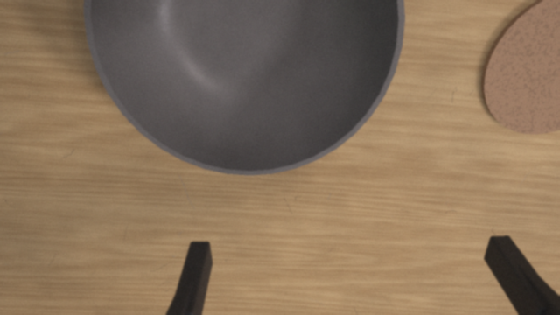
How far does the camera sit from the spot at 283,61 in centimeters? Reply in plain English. Looks like 23.1 cm.
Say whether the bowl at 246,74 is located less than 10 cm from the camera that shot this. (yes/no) no
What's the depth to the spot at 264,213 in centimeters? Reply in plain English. Roughly 29.2 cm.
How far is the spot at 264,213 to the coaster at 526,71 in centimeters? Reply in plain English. They're about 19.3 cm apart.
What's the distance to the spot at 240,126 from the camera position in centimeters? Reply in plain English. The depth is 23.5 cm.
